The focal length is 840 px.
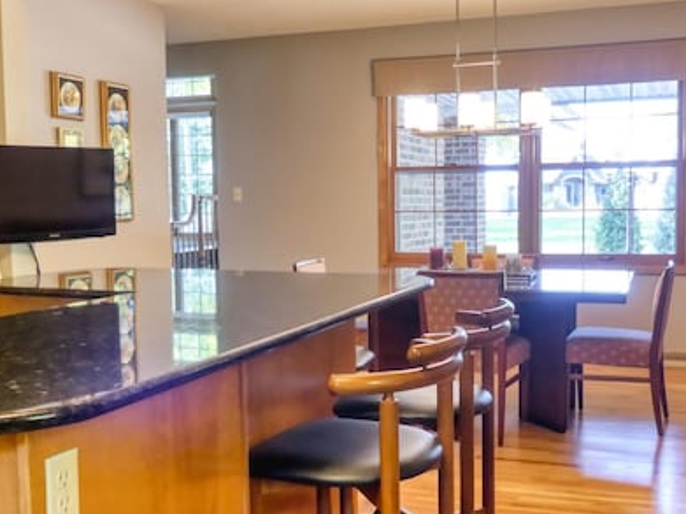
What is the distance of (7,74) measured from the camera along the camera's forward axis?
3585 mm

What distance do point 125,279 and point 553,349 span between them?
7.55 feet

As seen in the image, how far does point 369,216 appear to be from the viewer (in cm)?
675

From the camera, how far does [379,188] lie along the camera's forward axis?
22.0 ft

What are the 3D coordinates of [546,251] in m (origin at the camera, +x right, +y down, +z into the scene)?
(1.53, -0.04, 6.28)

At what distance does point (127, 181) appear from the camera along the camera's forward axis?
17.7 ft

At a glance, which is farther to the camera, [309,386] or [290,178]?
[290,178]

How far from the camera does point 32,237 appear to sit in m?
3.69

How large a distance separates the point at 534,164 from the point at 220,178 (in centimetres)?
263

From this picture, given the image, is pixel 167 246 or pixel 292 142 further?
pixel 292 142

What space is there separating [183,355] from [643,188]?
5204 millimetres

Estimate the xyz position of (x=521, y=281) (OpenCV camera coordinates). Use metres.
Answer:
(0.93, 0.13, 4.31)

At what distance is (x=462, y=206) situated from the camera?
6622 mm

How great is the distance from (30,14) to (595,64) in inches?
147

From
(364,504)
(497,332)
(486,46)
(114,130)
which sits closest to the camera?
(497,332)

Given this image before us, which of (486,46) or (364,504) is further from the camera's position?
(486,46)

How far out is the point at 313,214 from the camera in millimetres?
6893

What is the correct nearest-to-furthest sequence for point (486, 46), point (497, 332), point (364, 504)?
point (497, 332) → point (364, 504) → point (486, 46)

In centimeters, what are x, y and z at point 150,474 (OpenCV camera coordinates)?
(-34, 38, 146)

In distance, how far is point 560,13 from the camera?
604cm

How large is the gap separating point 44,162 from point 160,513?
8.57 feet

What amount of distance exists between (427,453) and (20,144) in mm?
2553

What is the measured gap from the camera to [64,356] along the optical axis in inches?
58.9
